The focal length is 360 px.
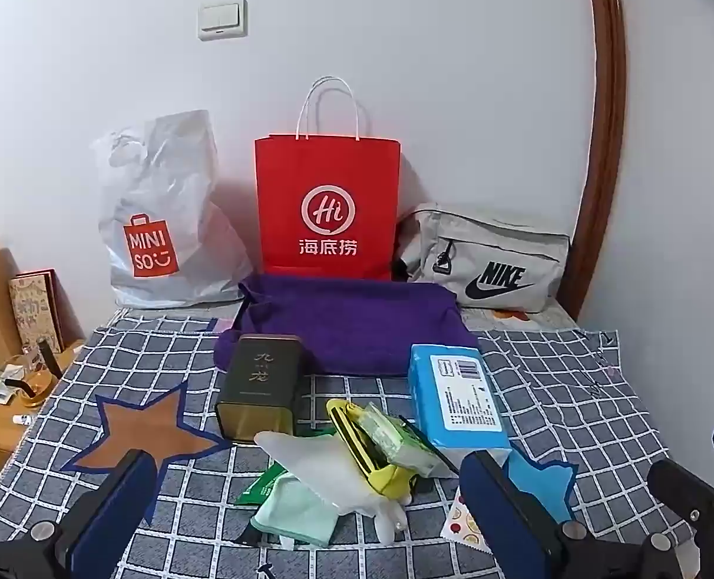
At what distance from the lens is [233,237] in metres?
0.576

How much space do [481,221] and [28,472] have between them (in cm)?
76.7

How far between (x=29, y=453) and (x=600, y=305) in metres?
1.087

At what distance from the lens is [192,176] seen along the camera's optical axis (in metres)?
0.467

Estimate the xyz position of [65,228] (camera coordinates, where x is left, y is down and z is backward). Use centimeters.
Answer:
(65.1, -17.4, -62.6)

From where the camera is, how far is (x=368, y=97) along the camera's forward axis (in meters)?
0.613

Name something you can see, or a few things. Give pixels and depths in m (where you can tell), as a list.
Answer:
- mint cloth (297, 509): 0.250 m
- green packet (265, 486)
- white plastic glove (326, 471): 0.254 m
- blue tissue pack (456, 398): 0.361 m
- white Miniso plastic bag (156, 218): 0.465 m
- yellow pouch (364, 451): 0.286 m

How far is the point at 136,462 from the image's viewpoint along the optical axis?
77 millimetres

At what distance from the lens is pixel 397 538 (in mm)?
266

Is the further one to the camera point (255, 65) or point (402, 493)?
point (255, 65)

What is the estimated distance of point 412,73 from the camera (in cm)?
59.8

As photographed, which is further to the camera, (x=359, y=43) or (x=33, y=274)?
(x=33, y=274)

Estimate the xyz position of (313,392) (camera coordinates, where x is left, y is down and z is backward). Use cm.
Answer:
(5.3, 12.7, -42.9)

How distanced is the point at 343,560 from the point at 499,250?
1.820 feet

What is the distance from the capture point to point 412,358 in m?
0.436

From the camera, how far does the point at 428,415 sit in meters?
0.341

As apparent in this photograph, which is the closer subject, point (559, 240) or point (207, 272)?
point (207, 272)

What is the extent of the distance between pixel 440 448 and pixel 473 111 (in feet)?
2.052
